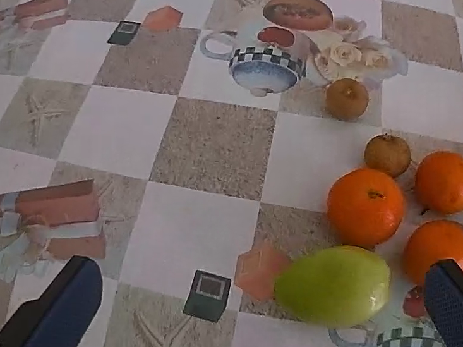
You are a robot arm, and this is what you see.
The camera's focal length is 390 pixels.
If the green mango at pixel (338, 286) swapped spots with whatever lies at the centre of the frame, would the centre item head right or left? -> Right
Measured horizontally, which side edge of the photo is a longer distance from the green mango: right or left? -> Left
